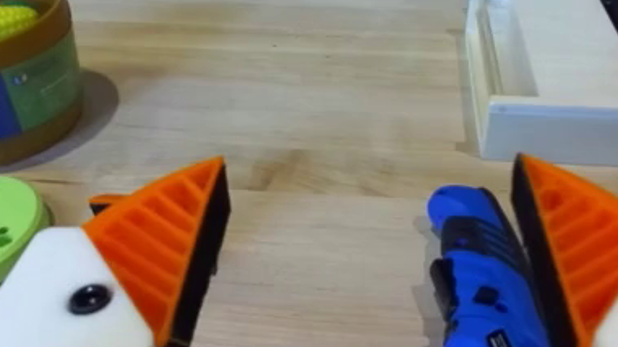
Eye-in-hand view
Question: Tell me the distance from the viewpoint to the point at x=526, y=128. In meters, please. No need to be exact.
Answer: 0.40 m.

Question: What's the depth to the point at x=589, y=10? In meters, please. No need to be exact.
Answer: 0.48 m.

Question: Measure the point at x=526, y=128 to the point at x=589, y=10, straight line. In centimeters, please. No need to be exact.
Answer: 16 cm.

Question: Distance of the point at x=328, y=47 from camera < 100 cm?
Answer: Yes.

